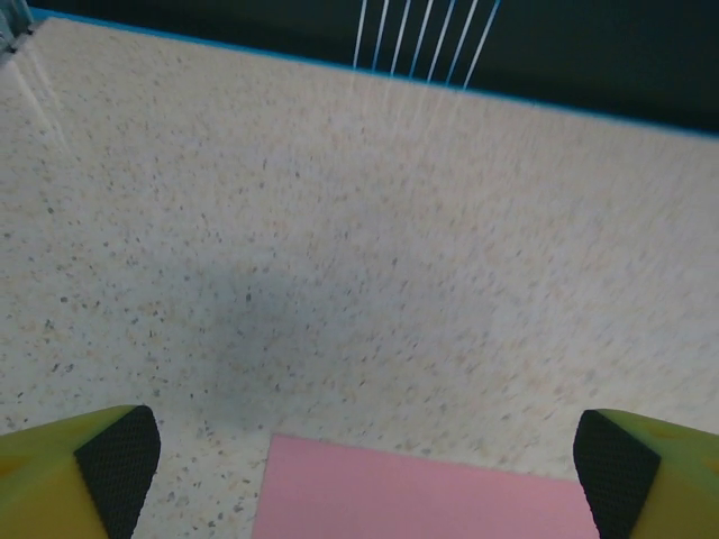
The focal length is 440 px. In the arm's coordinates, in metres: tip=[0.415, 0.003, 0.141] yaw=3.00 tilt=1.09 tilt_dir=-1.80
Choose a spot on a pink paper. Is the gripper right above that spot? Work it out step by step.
Pink paper: at (326, 491)
Spot straight below the gripper: (316, 506)
Offset right in the image ≈ 0.005 m
Offset up in the image ≈ 0.007 m
Image right, in the arm's axes = (cos(yaw), sin(yaw)) = (cos(3.00), sin(3.00)) = (-0.990, 0.141)
Image up, in the arm's axes = (-sin(yaw), cos(yaw)) = (-0.141, -0.990)
Move = offset right × image right + offset up × image up = 0.005 × (-0.990, 0.141) + 0.007 × (-0.141, -0.990) = (-0.006, -0.006) m
Goal = tip + move = (0.415, 0.003) + (-0.006, -0.006) = (0.409, -0.003) m
Distance to move = √((-0.006)² + (-0.006)²) = 0.008 m
Lined up (within 0.02 m)? 0.008 < 0.02, so yes
